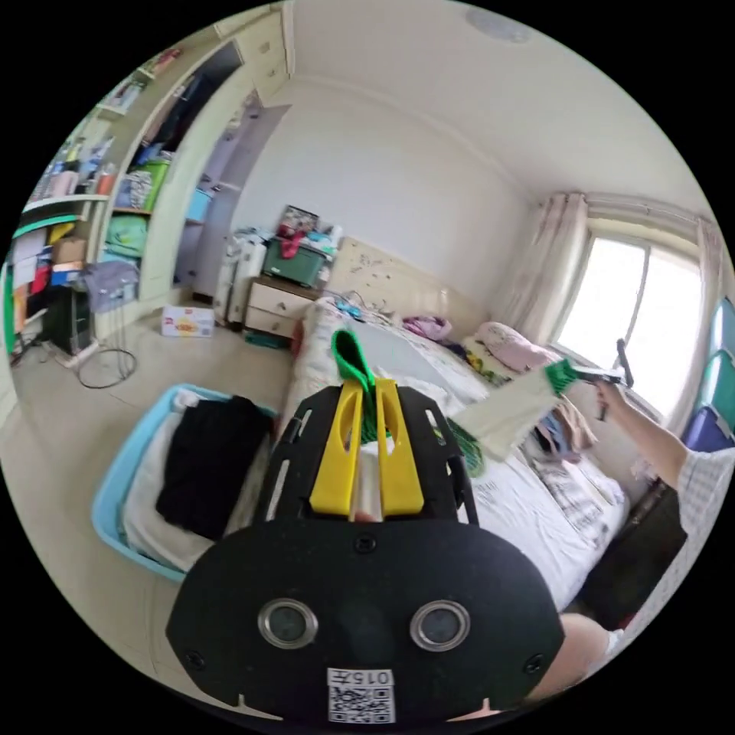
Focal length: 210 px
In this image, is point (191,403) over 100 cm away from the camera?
nope
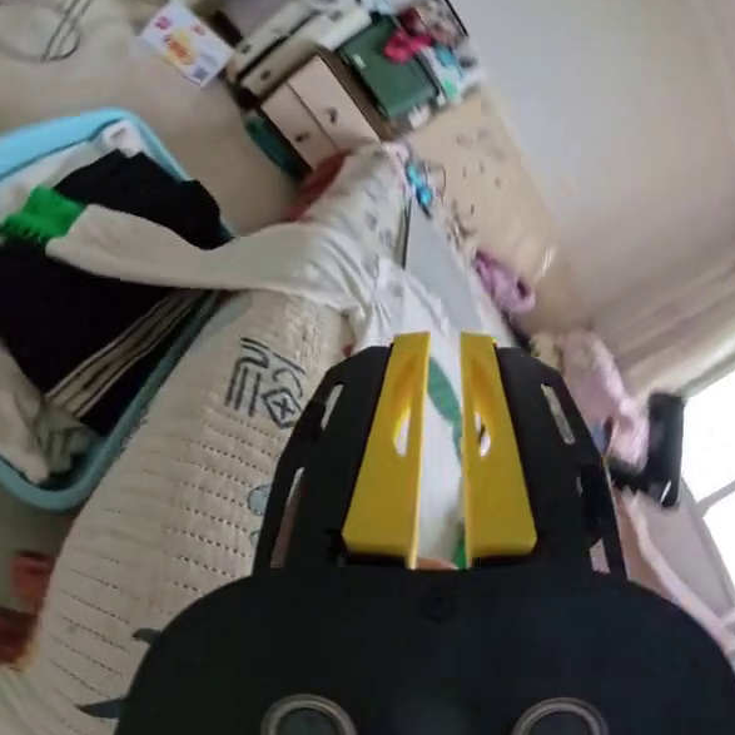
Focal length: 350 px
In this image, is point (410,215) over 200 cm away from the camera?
nope
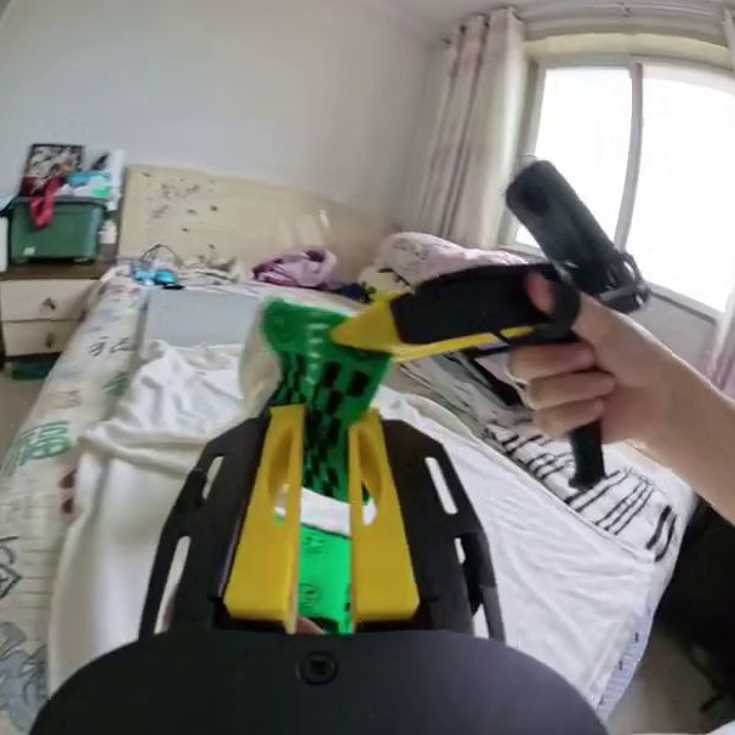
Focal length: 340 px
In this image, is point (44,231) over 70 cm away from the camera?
yep
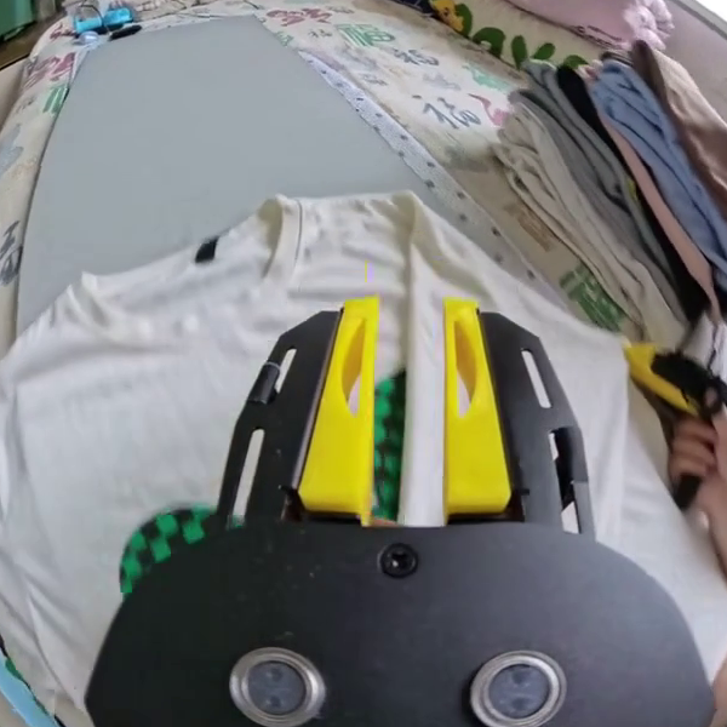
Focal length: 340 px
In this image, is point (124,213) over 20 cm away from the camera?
yep
